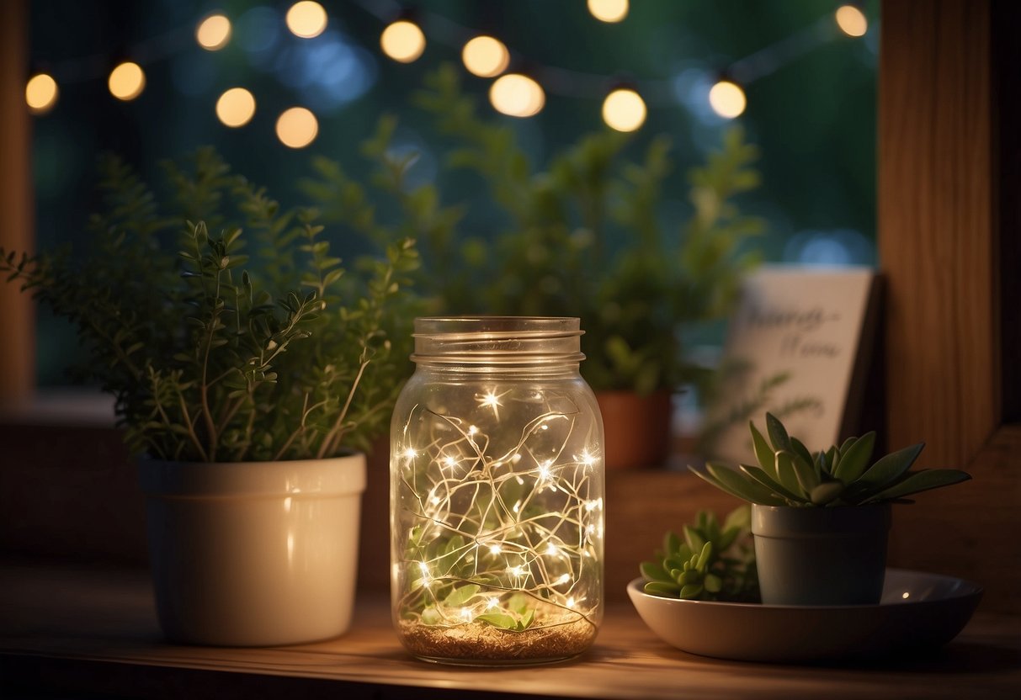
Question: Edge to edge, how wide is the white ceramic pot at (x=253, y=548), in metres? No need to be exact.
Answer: ~0.11 metres

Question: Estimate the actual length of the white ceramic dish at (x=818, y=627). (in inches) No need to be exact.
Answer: ~6 inches

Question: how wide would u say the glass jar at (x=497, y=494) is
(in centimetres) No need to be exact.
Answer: ~11 centimetres

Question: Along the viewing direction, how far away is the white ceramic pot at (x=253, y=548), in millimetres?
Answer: ~895 millimetres

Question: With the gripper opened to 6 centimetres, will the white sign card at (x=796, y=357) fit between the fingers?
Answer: Nope

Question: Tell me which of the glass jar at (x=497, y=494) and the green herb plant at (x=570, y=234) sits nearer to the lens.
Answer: The glass jar

